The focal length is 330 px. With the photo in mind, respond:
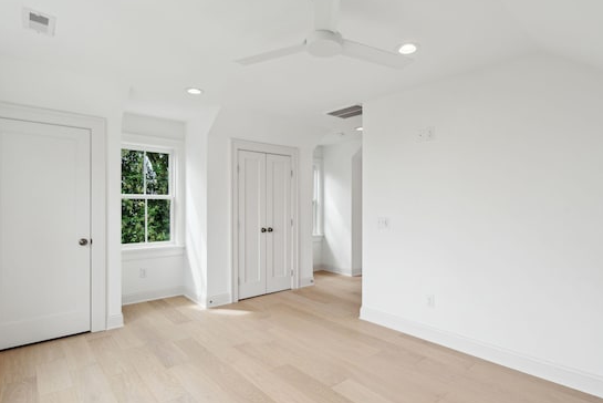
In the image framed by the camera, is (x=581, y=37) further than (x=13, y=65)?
No

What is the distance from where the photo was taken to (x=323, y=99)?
3694mm

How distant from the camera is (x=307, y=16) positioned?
2041 millimetres

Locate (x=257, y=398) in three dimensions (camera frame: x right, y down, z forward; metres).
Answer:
(-0.30, 1.33, 2.24)

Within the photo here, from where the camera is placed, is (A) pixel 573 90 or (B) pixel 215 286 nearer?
(A) pixel 573 90

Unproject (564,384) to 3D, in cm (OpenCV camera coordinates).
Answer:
(191, 133, 231)

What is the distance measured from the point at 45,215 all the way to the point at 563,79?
177 inches

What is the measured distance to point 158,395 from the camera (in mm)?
2294

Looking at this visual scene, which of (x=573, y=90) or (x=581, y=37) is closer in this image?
(x=581, y=37)

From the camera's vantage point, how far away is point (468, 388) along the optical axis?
231cm

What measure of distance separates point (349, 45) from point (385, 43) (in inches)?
28.4

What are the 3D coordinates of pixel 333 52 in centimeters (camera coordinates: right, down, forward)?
(18, -82, 182)

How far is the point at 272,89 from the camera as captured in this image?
11.2 ft

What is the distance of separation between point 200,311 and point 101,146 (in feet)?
7.05

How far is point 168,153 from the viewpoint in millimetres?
4765

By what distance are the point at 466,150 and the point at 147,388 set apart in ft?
10.4

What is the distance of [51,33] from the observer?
2374 millimetres

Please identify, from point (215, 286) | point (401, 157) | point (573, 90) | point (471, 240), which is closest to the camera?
point (573, 90)

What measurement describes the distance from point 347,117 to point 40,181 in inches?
136

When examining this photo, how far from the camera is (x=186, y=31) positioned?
89.9 inches

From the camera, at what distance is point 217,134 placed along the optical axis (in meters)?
4.29

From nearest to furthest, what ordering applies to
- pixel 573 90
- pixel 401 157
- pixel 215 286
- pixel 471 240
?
pixel 573 90 < pixel 471 240 < pixel 401 157 < pixel 215 286

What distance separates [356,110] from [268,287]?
2728 millimetres
